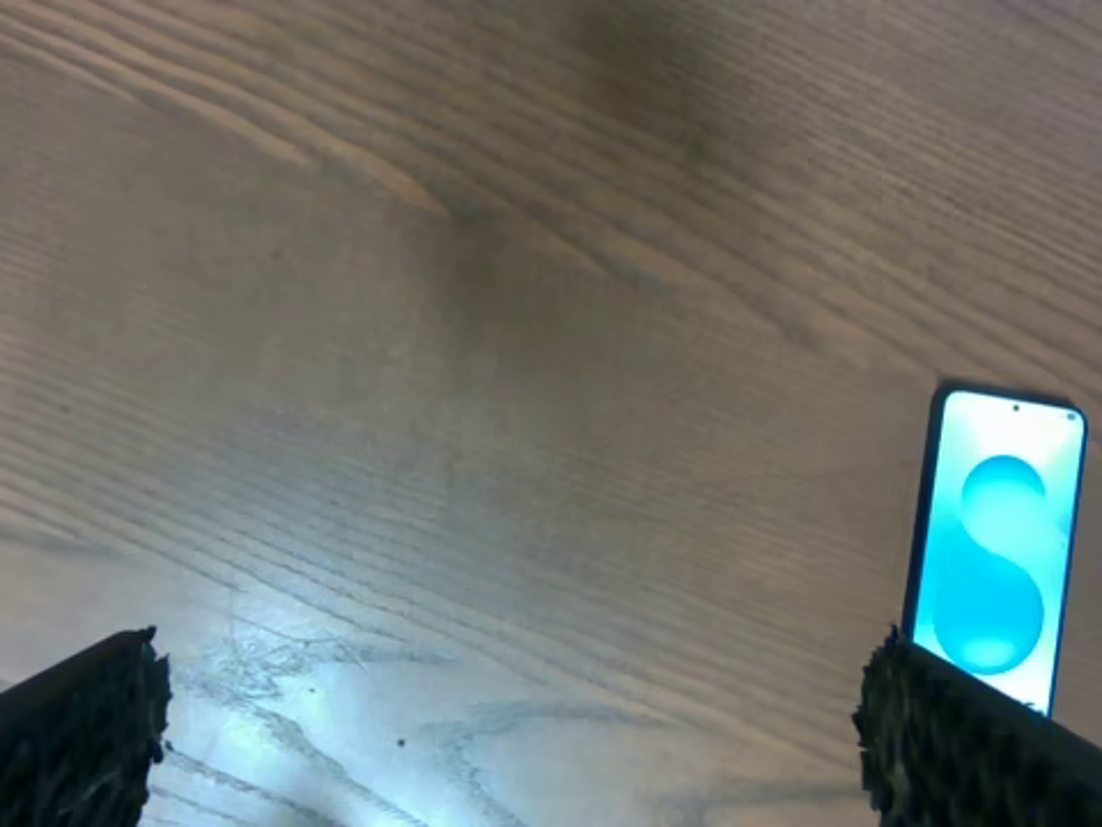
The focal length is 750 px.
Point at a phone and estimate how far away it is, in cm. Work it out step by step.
Pixel: (1006, 435)
Edges: (915, 537), (1070, 558)
Span in the image = √((1070 - 915)² + (558 - 537)²) = 156 px
Real span ≈ 7.5 cm
Distance from the camera = focal length · real span / span in the image = 750 · 7.5 / 156 = 36.1 cm
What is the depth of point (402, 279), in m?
0.324
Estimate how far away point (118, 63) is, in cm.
31.2
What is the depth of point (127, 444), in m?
0.309
